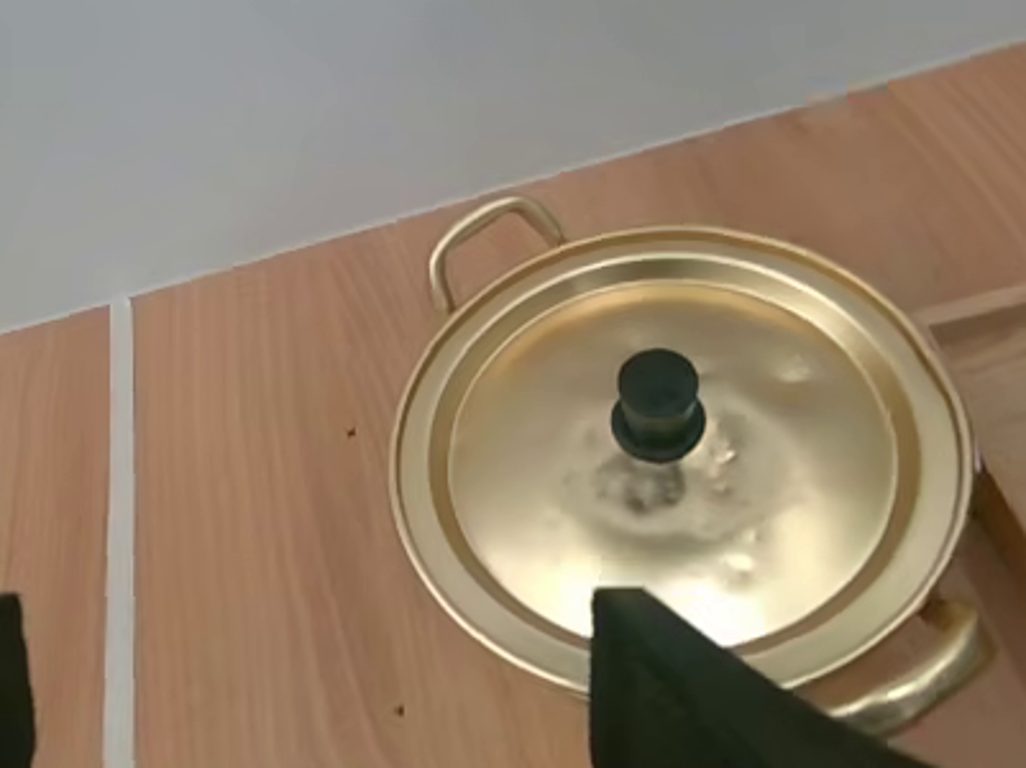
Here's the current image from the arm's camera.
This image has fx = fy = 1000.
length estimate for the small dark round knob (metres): 0.03
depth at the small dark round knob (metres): 0.28
